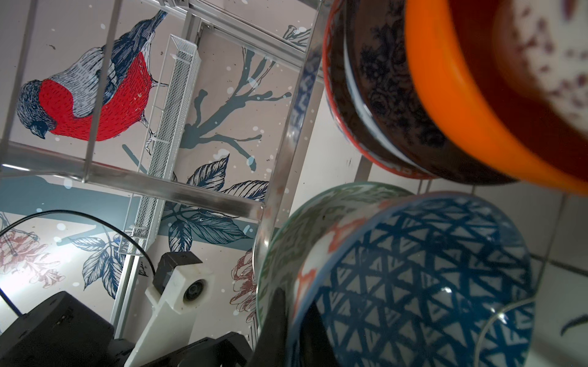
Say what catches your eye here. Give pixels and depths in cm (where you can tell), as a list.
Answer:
- dark floral bowl (385, 95)
- blue-lattice bowl (413, 279): 12.2 cm
- white speckled bowl (540, 47)
- orange bowl (446, 105): 6.1 cm
- green-patterned bowl (302, 228)

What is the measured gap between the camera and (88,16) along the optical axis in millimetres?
465

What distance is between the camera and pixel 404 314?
12.2cm

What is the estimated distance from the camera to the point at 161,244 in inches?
22.47

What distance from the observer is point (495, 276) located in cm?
9.8

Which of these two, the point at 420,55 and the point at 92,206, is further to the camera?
the point at 92,206

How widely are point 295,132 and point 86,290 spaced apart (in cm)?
72.5

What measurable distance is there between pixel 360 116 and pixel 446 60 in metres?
0.045

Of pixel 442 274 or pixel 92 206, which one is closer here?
pixel 442 274

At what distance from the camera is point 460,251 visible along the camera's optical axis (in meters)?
0.106

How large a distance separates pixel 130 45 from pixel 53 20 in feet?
0.472

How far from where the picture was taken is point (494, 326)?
10.0 cm

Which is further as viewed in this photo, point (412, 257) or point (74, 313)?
point (74, 313)

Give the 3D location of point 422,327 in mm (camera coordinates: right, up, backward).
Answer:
(74, -79, -119)

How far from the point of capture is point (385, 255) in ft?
0.397

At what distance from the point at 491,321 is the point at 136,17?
74.0cm

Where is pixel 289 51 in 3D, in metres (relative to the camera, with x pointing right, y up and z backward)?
(-0.011, 0.327, -0.555)

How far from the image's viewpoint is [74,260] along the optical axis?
1.713 feet
